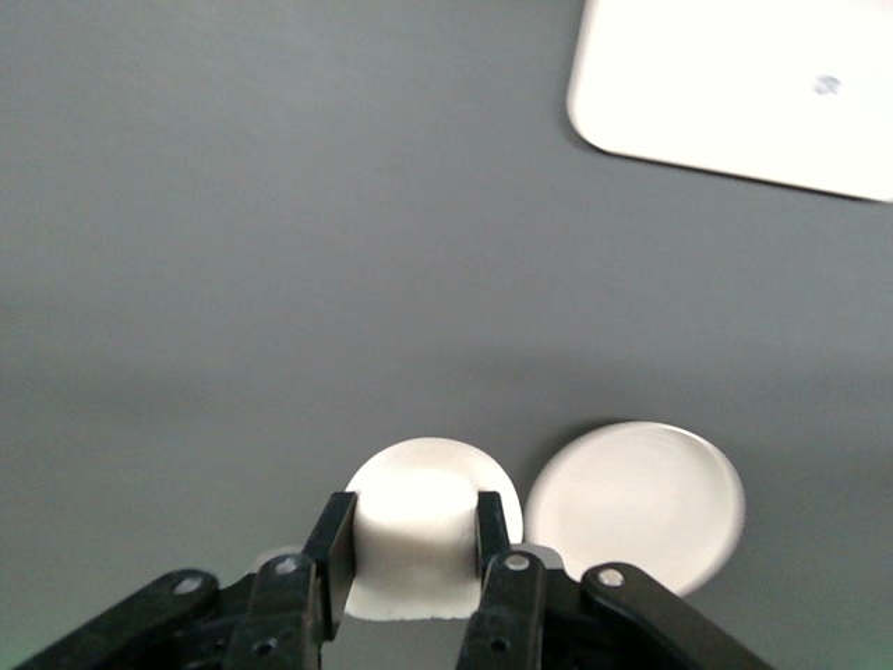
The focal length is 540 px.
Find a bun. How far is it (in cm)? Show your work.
Position in the image: (419, 489)
Opposite edges: (434, 438), (434, 619)
Size in pixels = 619 − 438 = 181 px
Physical size ≈ 5.1 cm
Distance from the camera = focal length × physical size ÷ size in pixels = 540 × 5.1 ÷ 181 = 15.2 cm
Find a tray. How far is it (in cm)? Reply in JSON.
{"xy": [738, 84], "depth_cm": 42.5}
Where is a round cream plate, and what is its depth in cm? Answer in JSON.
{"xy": [634, 503], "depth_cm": 52.3}
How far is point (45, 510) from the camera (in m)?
0.513
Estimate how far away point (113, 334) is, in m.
0.468
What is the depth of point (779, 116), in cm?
43.3
